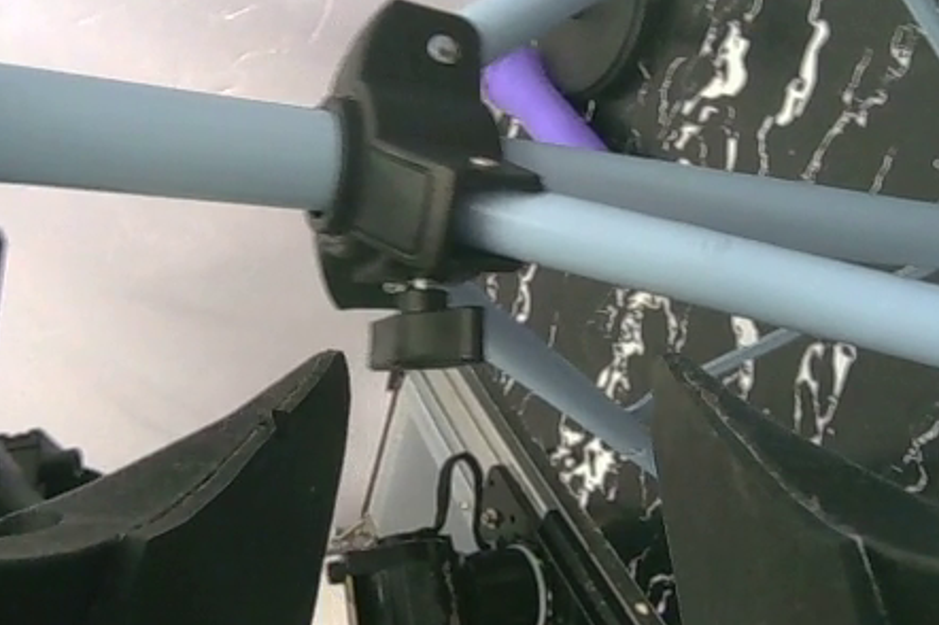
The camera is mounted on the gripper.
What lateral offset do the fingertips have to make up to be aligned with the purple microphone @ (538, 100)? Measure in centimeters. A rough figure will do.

right: 2

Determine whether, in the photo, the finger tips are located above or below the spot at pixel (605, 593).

above

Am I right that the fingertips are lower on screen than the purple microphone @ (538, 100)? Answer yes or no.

yes

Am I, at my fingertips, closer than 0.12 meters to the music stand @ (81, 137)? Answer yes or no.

yes

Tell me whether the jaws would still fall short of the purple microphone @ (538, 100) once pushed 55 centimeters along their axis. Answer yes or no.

no

